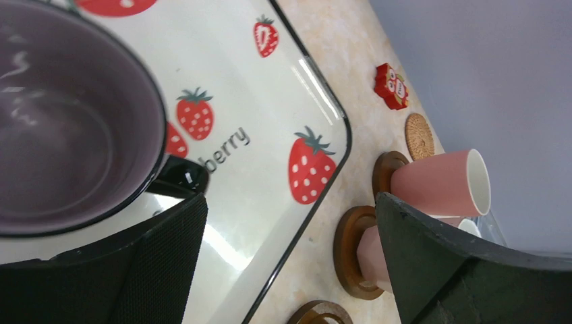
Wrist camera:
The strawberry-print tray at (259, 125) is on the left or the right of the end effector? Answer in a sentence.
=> Relative to my fingers, the strawberry-print tray at (259, 125) is on my left.
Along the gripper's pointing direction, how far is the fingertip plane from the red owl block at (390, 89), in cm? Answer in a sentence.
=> The axial distance from the jaws to the red owl block at (390, 89) is 28.6 cm.
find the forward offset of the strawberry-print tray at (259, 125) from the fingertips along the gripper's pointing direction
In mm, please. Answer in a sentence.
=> To be level with the strawberry-print tray at (259, 125), the gripper must still advance 127 mm.
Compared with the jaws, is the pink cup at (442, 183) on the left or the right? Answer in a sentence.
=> Compared with the jaws, the pink cup at (442, 183) is off to the right.
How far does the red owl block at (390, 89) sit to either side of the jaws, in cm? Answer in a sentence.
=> Measured sideways from the fingers, the position of the red owl block at (390, 89) is 14.9 cm right.
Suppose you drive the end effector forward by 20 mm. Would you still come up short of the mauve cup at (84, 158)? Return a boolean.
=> True
